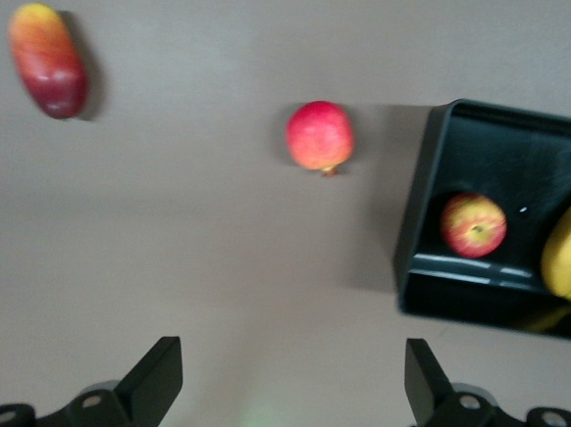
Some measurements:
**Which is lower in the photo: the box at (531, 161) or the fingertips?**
the fingertips

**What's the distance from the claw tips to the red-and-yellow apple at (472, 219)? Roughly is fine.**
0.33 meters

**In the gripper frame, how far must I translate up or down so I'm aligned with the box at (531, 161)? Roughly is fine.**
0.10 meters up

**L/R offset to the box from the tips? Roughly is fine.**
0.28 meters right

